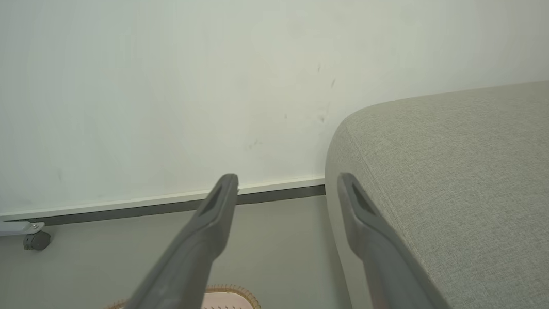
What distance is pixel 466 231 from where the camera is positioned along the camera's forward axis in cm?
20.1

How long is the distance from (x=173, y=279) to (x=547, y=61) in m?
0.849

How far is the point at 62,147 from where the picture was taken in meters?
0.689

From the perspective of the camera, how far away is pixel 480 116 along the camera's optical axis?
32.7cm

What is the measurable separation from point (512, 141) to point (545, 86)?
0.224m

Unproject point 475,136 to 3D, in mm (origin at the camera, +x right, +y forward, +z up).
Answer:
(253, 292, 24)

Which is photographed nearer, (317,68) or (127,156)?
(317,68)

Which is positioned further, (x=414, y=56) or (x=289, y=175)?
(x=289, y=175)

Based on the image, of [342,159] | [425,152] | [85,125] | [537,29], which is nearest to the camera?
[425,152]

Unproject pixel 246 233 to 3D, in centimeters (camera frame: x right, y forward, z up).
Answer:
(-7.5, 67.6, -21.5)

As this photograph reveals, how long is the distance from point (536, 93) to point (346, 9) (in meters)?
0.363

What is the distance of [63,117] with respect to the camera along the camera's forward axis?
64.5 centimetres

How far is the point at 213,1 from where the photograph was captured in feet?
1.679

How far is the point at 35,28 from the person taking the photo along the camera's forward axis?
546mm

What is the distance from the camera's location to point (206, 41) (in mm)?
549

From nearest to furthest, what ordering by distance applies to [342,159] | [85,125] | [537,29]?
[342,159]
[537,29]
[85,125]

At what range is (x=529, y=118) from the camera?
11.77 inches

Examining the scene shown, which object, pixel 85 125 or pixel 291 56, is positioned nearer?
pixel 291 56

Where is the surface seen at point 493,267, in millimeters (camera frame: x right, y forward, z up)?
(172, 170, -88)

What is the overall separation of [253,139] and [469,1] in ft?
1.828

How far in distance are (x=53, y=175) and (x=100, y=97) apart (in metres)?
0.314

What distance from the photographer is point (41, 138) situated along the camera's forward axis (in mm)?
678

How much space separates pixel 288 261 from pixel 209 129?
1.248 ft
